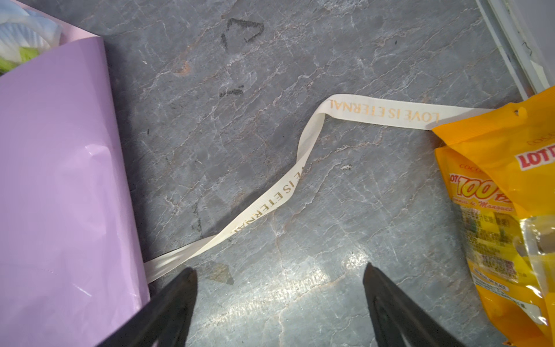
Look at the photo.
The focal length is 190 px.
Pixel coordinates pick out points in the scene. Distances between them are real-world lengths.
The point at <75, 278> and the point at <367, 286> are 10.3 inches apart.
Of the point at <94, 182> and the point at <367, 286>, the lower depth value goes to the point at <367, 286>.
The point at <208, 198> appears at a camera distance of 8.2 inches.
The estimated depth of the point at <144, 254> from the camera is 8.4 inches.
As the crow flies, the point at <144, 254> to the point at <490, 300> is 13.6 inches.
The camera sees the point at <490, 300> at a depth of 7.1 inches.
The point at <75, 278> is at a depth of 7.4 inches.
